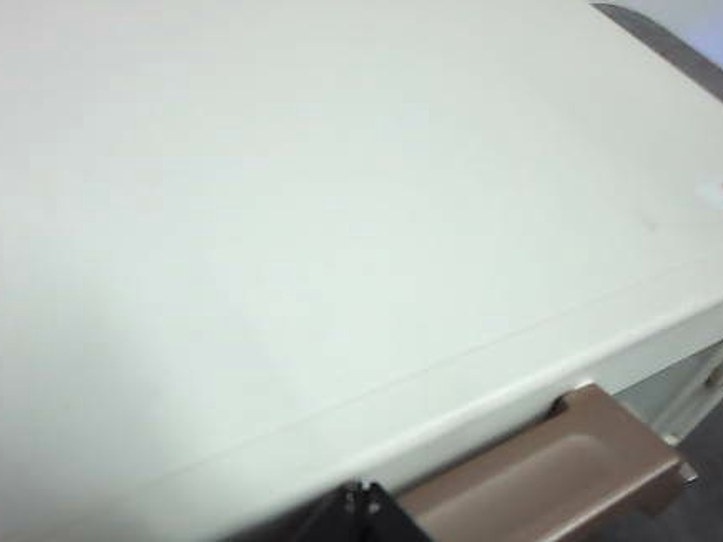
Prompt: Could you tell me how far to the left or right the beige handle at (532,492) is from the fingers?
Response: Roughly 34 mm to the right.

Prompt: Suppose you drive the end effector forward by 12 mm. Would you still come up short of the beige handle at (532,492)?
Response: Yes.

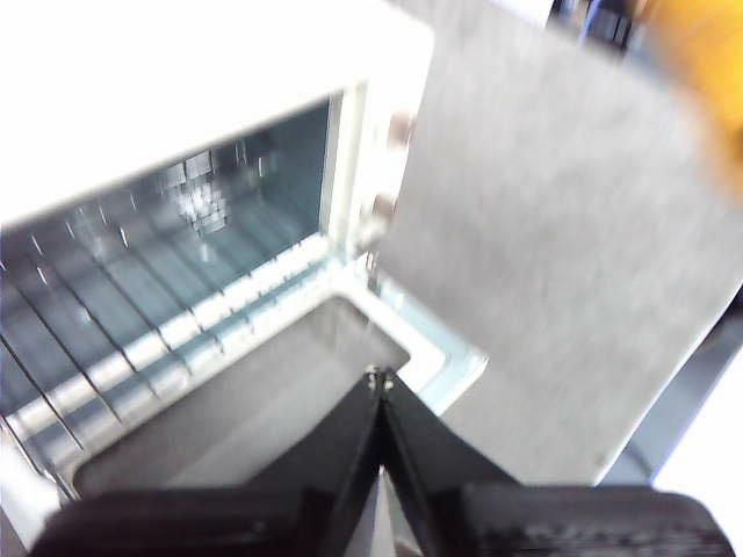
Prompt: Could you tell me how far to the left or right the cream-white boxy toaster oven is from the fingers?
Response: Roughly 90 mm to the left.

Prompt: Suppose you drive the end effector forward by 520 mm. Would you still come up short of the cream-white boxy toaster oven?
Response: No.

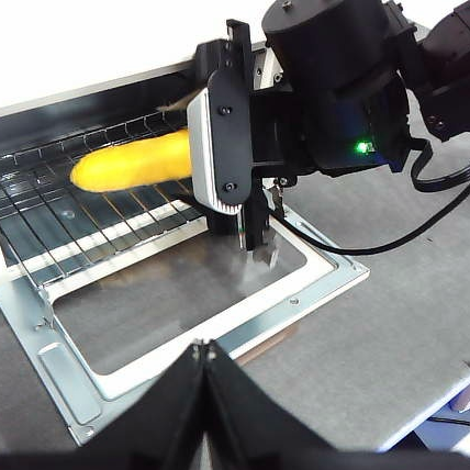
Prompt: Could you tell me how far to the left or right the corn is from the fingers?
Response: Roughly 33 mm to the left.

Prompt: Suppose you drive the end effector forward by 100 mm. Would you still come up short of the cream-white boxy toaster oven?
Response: Yes.

